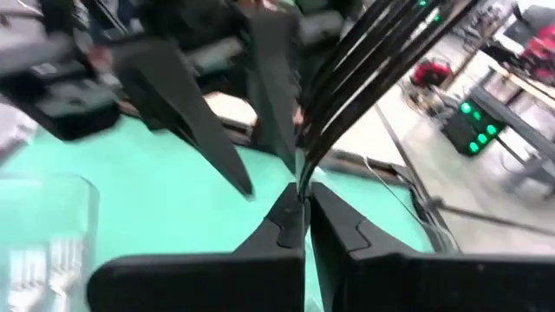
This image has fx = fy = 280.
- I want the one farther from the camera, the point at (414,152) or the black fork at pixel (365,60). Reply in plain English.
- Between the point at (414,152) and the black fork at pixel (365,60), the greater distance from the camera belongs to the point at (414,152).
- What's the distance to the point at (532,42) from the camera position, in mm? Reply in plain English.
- Measured from the camera, the point at (532,42) is 3210 millimeters away.
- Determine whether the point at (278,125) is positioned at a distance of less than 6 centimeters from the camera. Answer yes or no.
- no
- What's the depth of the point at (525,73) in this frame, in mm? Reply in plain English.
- The point at (525,73) lies at roughly 3077 millimeters from the camera.
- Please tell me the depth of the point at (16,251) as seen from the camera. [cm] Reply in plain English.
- From the lens, the point at (16,251) is about 31.8 centimeters away.
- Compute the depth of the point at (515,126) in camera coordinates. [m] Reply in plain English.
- The camera is separated from the point at (515,126) by 2.763 meters.
